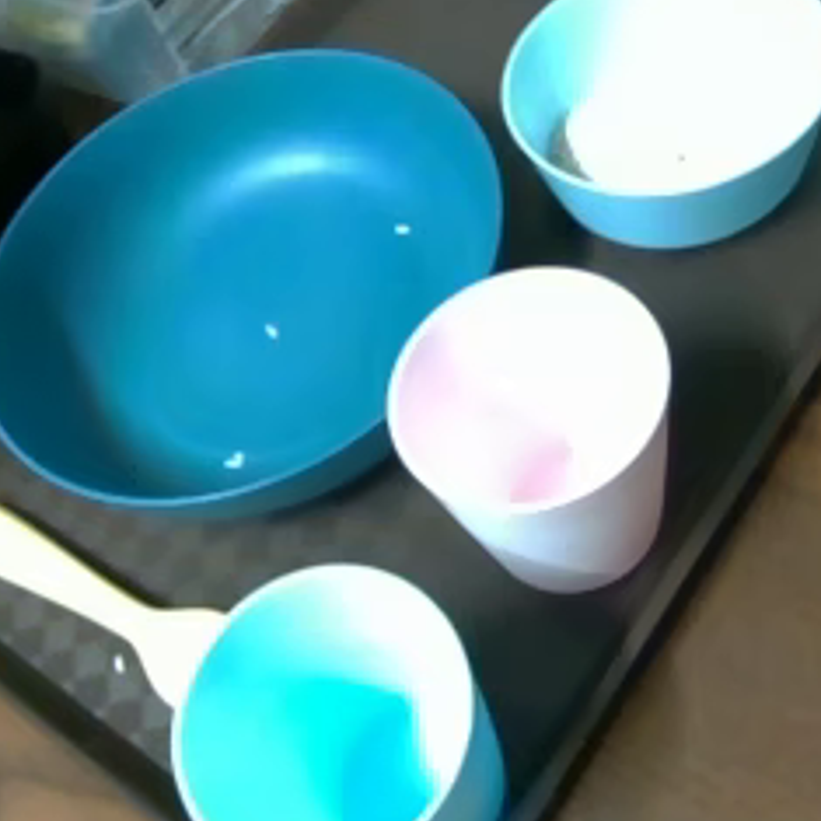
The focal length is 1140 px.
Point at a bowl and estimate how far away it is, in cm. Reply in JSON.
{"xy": [249, 232], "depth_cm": 46.5}
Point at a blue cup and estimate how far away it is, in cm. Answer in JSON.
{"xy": [337, 742], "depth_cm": 33.3}
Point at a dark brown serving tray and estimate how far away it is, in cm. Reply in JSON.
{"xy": [427, 1], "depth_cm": 52.4}
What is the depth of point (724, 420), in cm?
38.2
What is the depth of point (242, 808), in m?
0.284
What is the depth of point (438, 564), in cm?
38.1
